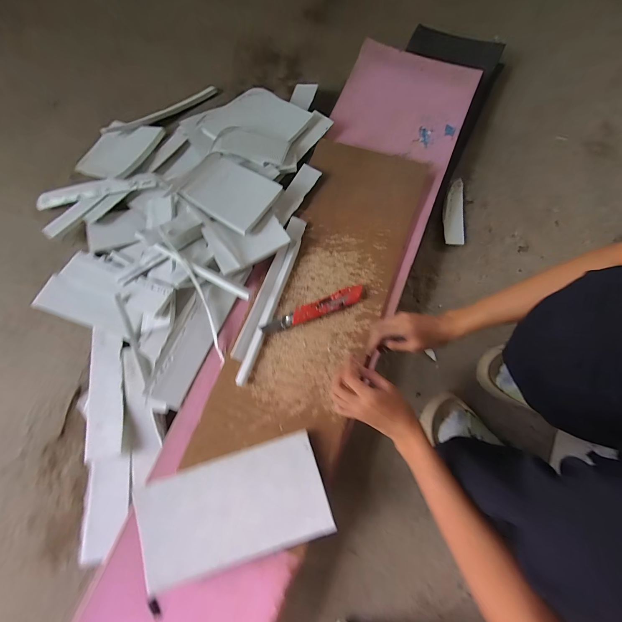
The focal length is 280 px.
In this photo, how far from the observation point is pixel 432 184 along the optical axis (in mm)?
567

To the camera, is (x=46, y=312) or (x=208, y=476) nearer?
(x=208, y=476)

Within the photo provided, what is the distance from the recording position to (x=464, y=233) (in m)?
0.585

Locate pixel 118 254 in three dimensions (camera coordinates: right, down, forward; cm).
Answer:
(-39.4, -11.6, 57.7)

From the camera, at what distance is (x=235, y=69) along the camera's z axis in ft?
2.450

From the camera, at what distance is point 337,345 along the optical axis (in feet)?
1.582

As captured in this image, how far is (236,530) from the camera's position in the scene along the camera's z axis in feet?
1.295

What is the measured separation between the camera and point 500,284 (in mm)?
566

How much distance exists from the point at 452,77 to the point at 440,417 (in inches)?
28.07

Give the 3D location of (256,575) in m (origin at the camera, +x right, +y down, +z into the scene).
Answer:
(-0.082, 0.400, 0.426)

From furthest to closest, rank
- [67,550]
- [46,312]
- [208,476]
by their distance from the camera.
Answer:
[46,312] → [67,550] → [208,476]

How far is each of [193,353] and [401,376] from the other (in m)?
0.380

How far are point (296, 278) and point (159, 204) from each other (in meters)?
0.327

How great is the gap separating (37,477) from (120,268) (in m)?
0.403

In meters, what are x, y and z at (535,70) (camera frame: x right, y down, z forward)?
(0.573, -0.615, 0.719)

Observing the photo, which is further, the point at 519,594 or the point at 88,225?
the point at 88,225

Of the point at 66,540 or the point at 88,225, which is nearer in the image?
the point at 66,540

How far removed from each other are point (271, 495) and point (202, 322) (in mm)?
297

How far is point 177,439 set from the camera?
0.453 m

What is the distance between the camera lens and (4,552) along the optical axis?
1.587ft

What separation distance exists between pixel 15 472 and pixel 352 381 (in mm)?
634

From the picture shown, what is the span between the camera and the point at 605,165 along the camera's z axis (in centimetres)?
62.4

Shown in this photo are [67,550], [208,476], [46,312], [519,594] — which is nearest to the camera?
[519,594]
